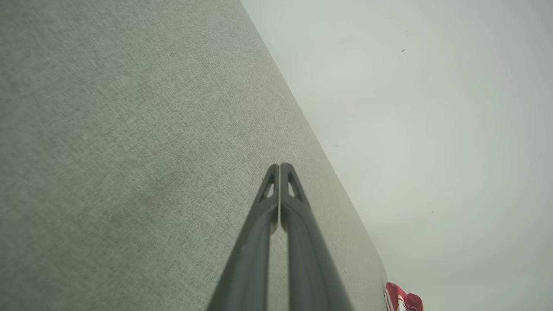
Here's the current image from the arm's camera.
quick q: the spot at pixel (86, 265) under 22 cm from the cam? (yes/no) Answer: yes
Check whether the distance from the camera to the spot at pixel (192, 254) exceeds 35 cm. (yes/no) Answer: no
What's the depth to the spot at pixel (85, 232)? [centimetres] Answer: It's roughly 11.4 cm from the lens.
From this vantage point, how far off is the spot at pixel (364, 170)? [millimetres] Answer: Looks like 675 mm.
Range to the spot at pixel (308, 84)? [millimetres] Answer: Depth: 583 mm.
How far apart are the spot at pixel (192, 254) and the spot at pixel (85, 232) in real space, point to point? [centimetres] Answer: I get 7.0 cm.
